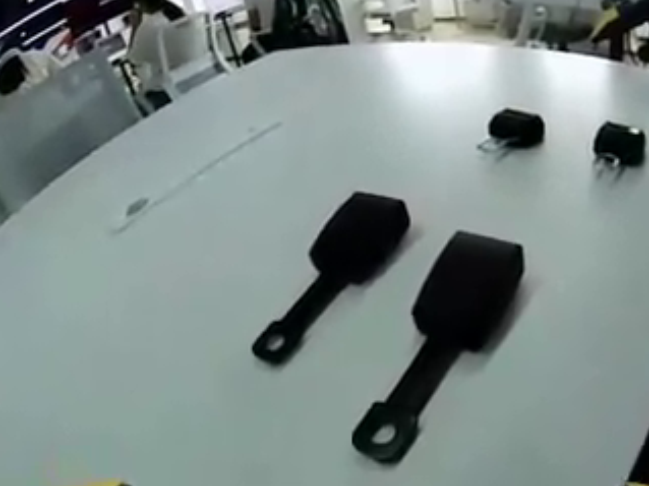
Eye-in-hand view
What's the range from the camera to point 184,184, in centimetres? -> Approx. 52.4 cm
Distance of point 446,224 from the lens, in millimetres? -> Approx. 326 mm
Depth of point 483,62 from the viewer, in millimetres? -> Approx. 627 mm
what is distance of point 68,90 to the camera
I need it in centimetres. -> Approx. 93.1 cm
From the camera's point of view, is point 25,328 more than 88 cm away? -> No
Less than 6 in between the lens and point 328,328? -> No
